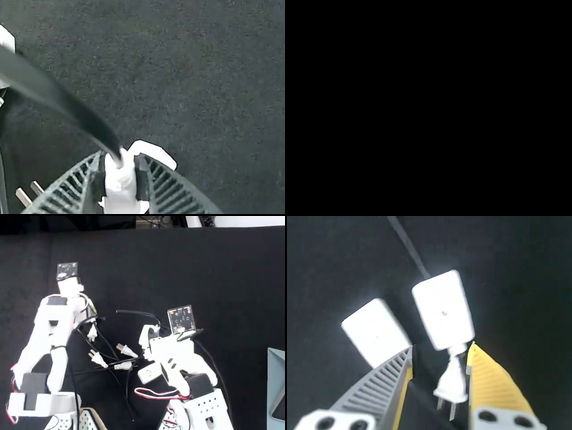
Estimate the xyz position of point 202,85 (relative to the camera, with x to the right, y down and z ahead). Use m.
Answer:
(0.046, -0.017, 0.243)

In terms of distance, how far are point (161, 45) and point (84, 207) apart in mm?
187

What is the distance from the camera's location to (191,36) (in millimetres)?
265

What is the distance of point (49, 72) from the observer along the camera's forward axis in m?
0.260

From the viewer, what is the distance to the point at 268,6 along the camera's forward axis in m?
0.273

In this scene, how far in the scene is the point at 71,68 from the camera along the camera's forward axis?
0.260m

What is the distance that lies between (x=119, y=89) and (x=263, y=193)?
0.416 ft

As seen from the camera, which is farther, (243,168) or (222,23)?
(222,23)

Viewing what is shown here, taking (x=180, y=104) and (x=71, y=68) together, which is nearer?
(x=180, y=104)

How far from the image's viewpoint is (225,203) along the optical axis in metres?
0.201

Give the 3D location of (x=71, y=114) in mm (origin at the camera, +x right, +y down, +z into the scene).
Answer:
(-17, 2, 76)

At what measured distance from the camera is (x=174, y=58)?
25.7 cm

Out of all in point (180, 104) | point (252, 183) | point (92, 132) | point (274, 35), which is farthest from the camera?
point (274, 35)

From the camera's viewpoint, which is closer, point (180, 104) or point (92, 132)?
point (92, 132)

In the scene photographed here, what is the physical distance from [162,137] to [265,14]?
0.463 feet

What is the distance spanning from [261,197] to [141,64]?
0.132m

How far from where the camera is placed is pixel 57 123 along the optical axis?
23.8 centimetres

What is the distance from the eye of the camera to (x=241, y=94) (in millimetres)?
236

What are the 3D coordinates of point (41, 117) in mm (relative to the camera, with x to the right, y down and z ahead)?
(-78, 8, 241)

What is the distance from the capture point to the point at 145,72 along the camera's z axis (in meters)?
0.253

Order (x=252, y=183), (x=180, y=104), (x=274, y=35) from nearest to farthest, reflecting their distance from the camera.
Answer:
(x=252, y=183) → (x=180, y=104) → (x=274, y=35)

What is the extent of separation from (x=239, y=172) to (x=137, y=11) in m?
0.164

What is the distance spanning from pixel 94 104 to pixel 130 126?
0.115 ft
